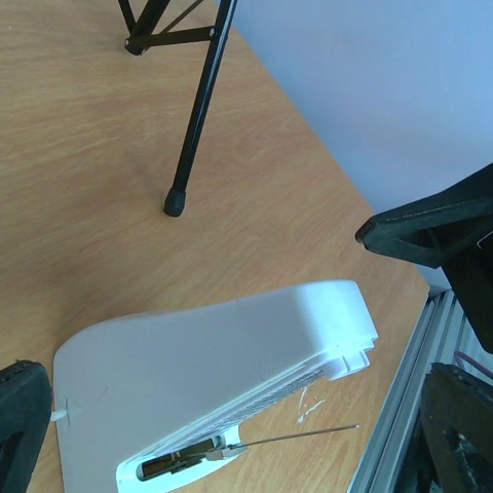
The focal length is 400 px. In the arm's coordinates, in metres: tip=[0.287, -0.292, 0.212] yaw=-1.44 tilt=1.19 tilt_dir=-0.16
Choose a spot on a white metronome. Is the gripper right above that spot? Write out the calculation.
White metronome: at (157, 389)
Spot straight below the gripper: (28, 473)
Error right in the image ≈ 0.023 m
Error up in the image ≈ 0.026 m
Image right, in the arm's axes = (cos(yaw), sin(yaw)) = (cos(-1.44), sin(-1.44)) = (0.130, -0.991)
Image up, in the arm's axes = (-sin(yaw), cos(yaw)) = (0.991, 0.130)
Move = error right · image right + error up · image up = 0.023 · (0.130, -0.991) + 0.026 · (0.991, 0.130) = (0.029, -0.019) m
New position = tip + move = (0.287, -0.292) + (0.029, -0.019) = (0.316, -0.311) m
Distance to move = √(0.029² + (-0.019)²) = 0.035 m
Lined up (within 0.02 m)? 0.035 ≥ 0.02, so no
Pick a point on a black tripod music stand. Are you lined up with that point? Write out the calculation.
Black tripod music stand: at (141, 38)
Spot straight below the gripper: (28, 473)
Error right in the image ≈ -0.022 m, ignoring height (the point only appears right of the landing spot because of the viewpoint)
Error up in the image ≈ 0.390 m
Image right, in the arm's axes = (cos(yaw), sin(yaw)) = (cos(-1.44), sin(-1.44)) = (0.130, -0.991)
Image up, in the arm's axes = (-sin(yaw), cos(yaw)) = (0.991, 0.130)
Move = error right · image right + error up · image up = -0.022 · (0.130, -0.991) + 0.390 · (0.991, 0.130) = (0.384, 0.073) m
New position = tip + move = (0.287, -0.292) + (0.384, 0.073) = (0.671, -0.219) m
Distance to move = √(0.384² + 0.073²) = 0.391 m
Lined up (within 0.02 m)? 0.391 ≥ 0.02, so no
